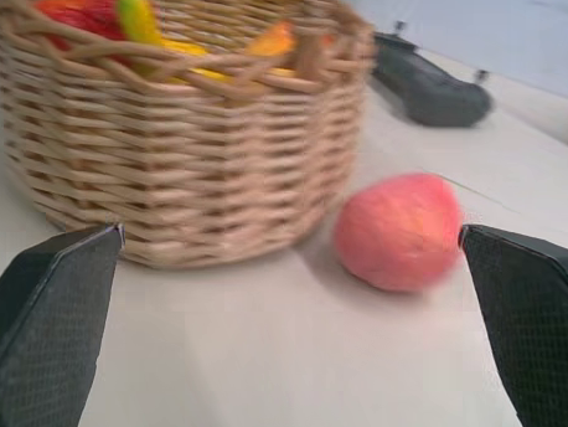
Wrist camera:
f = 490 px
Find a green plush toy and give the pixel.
No green plush toy in view, so I can't say.
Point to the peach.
(398,230)
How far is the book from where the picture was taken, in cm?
I can't answer that: there isn't a book in the photo.
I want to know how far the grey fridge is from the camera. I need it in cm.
There isn't a grey fridge in this view.
